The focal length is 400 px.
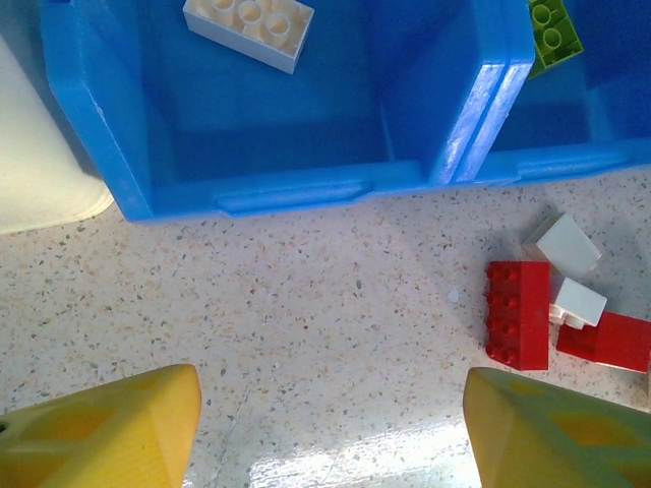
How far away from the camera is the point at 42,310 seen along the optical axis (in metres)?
0.213

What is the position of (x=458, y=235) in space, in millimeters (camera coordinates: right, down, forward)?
(86, -5, 257)

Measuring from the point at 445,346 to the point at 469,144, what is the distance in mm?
135

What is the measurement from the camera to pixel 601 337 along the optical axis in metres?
0.236

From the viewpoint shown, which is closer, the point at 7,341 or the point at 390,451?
the point at 7,341

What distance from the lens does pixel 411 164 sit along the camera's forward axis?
192mm

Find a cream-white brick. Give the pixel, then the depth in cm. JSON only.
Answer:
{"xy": [249, 28], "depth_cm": 21.3}

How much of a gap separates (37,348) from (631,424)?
255mm

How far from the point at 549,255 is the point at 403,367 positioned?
117 mm

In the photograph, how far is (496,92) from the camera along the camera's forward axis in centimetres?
15.2

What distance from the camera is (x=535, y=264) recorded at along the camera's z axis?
23.0 centimetres

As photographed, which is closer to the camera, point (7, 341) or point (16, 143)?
point (16, 143)

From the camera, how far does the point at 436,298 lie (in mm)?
252

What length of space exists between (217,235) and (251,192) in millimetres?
61

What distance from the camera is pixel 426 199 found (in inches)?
10.00

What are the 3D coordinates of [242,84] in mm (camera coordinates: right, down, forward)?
(-49, -94, 233)

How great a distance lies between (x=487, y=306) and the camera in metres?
0.258

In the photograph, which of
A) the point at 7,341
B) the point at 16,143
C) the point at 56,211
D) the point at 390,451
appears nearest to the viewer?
the point at 16,143
